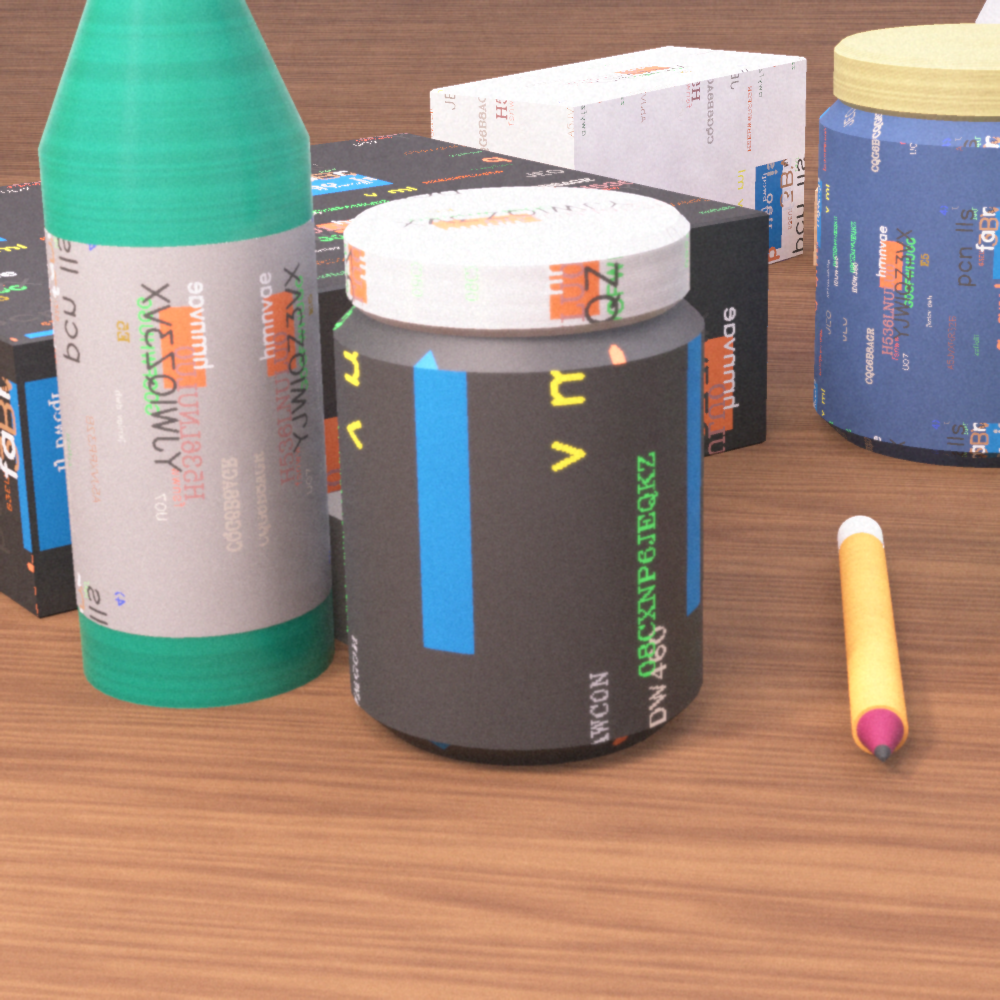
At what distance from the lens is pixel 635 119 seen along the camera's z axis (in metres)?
0.735

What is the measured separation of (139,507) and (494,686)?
80 mm

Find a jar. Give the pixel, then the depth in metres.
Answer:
(522, 471), 0.395 metres

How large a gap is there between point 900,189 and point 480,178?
0.131 meters

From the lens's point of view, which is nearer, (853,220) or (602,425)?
(602,425)

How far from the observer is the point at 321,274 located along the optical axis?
0.529 metres

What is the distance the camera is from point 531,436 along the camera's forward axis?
393 millimetres

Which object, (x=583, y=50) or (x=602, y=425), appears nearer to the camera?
(x=602, y=425)

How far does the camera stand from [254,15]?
1.615 m

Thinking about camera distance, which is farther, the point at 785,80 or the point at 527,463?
the point at 785,80

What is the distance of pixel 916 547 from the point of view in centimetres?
52.6

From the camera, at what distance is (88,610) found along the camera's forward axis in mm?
453

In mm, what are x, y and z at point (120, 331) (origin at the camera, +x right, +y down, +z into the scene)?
(-71, -31, 425)

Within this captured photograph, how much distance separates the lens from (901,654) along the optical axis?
1.527 feet

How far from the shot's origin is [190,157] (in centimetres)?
41.5

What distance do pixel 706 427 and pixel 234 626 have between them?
188mm

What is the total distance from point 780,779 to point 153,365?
13.8 cm

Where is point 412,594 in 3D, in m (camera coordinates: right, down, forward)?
(-0.016, 0.017, 0.409)
